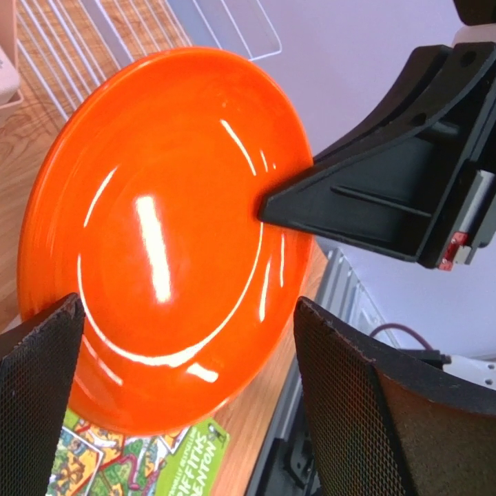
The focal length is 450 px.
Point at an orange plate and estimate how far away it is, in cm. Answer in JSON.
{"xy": [146, 238], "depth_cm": 17.5}
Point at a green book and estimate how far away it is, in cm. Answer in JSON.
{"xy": [109, 463], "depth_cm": 29.0}
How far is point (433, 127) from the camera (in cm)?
19.3
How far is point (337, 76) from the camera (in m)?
0.61
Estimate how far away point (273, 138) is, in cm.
19.8
